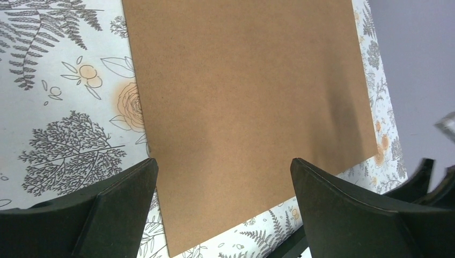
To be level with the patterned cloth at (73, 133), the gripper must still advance 17 mm.
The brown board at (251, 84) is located 127 mm from the end effector's fingertips.
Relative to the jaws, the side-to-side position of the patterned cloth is 103 mm left.
